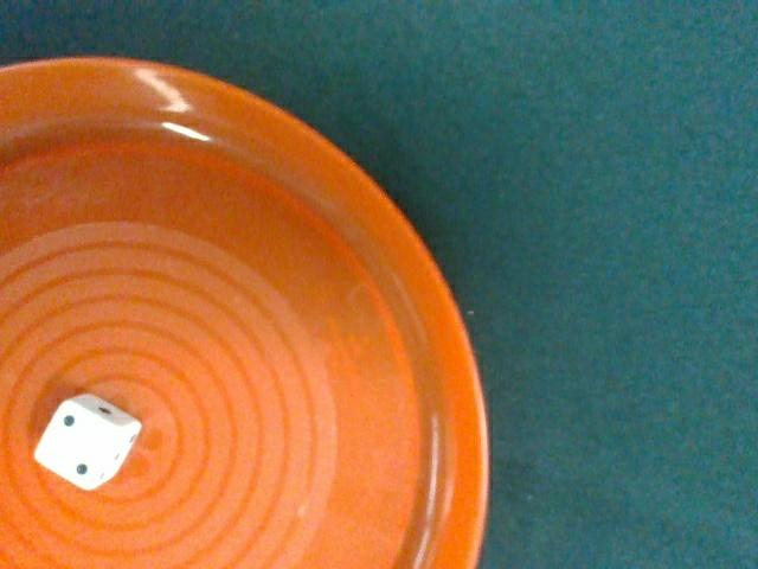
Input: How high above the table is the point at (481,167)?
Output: 0.0 inches
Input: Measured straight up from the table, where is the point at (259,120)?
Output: 0.7 inches
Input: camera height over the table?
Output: 7.4 inches
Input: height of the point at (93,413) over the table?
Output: 0.6 inches
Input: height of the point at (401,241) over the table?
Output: 0.7 inches
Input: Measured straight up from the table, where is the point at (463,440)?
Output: 0.6 inches
